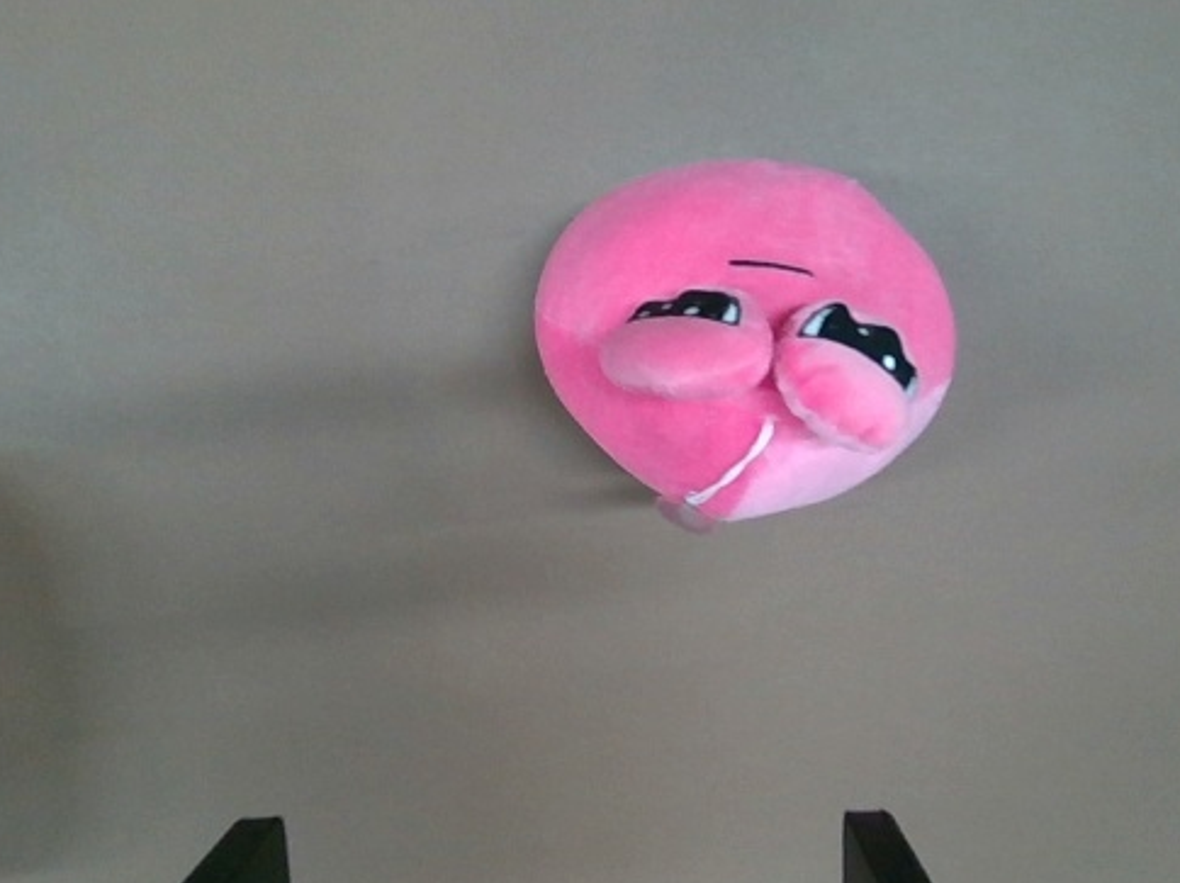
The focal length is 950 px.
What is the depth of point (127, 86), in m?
0.468
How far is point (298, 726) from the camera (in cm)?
54.7
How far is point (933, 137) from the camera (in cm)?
47.5
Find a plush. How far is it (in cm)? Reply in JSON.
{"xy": [750, 339], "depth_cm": 31.6}
